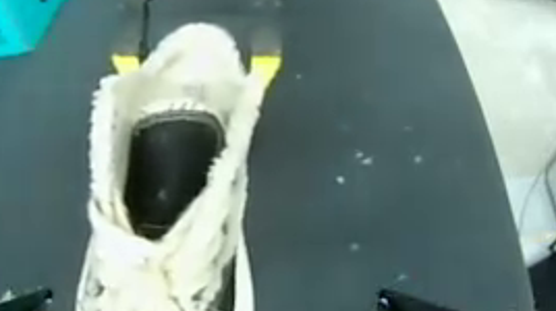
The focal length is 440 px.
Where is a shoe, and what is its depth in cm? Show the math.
Location: (167, 274)
Opposite edges: (91, 229), (242, 236)
Span in pixels = sqrt((242 - 91)**2 + (236 - 229)**2) = 151 px
True span ~ 7.0 cm
Depth = focal length * true span / span in pixels = 440 * 7.0 / 151 = 20.4 cm
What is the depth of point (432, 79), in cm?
32.3
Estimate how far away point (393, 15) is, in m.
0.374
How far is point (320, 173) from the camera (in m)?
0.290
